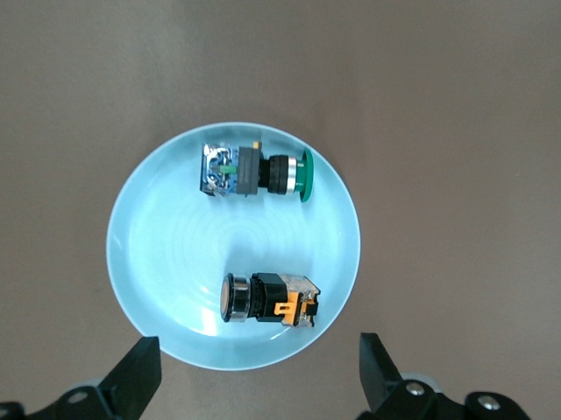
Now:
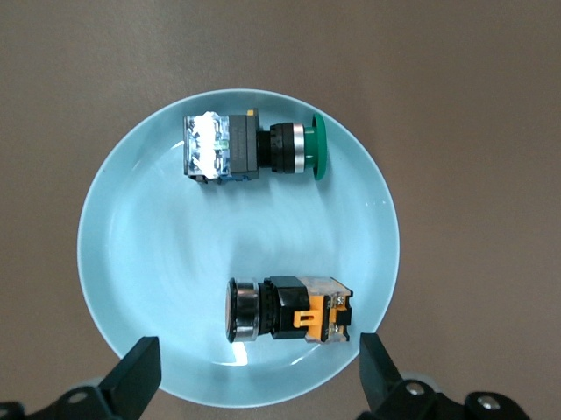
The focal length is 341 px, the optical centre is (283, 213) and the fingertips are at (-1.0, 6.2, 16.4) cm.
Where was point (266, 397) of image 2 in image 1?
[246, 363]
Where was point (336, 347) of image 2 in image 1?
[303, 330]
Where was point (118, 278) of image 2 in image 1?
[136, 264]
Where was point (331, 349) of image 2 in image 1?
[300, 331]
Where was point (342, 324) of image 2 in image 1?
[310, 314]
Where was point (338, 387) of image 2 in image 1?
[301, 359]
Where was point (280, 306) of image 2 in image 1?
[265, 298]
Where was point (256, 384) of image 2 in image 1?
[239, 353]
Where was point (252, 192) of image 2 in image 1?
[249, 204]
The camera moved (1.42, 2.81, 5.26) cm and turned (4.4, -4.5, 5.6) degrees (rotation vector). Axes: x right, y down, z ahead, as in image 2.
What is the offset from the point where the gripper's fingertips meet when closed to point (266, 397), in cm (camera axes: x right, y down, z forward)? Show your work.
Match in image 1: (246, 363)
Lens distortion: small
Corrected for the turn = (246, 363) rotated by (-4.4, 4.5, -5.6) degrees = (289, 396)
Shift in x = 289 - 266 = 23 px
Pixels from centre = 289 - 283 = 6 px
Depth = (focal length * move right - pixels from centre * move ahead) / shift = (341 * 1.42 - 6 * 5.26) / 23 = (484.22 - 31.56) / 23 = 452.66 / 23 = 19.7 cm
Right of the camera ≈ -1.0 cm
Down from the camera ≈ 10.8 cm
From the fingertips = (right, down, depth) - fingertips = (-1.0, 10.8, 19.7) - (-1.0, 6.2, 16.4) = (0.0, 4.6, 3.3) cm
Between the fingers? no
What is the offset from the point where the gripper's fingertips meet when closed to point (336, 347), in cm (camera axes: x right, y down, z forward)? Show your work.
Match in image 1: (303, 330)
Lens distortion: small
Corrected for the turn = (303, 330) rotated by (-4.4, 4.5, -5.6) degrees = (344, 357)
Shift in y = 357 - 347 = 10 px
Pixels from centre = 357 - 213 = 144 px
Depth = (focal length * move down - pixels from centre * move ahead) / shift = (341 * 2.81 - 144 * 5.26) / 10 = (958.21 - 757.44) / 10 = 200.77 / 10 = 20.1 cm
Right of the camera = (x - centre x) * depth / focal length = (336 - 283) * 20.1 / 341 = 3.1 cm
Down from the camera = (y - centre y) * depth / focal length = (347 - 213) * 20.1 / 341 = 7.9 cm
From the fingertips = (right, down, depth) - fingertips = (3.1, 7.9, 20.1) - (-1.0, 6.2, 16.4) = (4.1, 1.7, 3.7) cm
Between the fingers? no
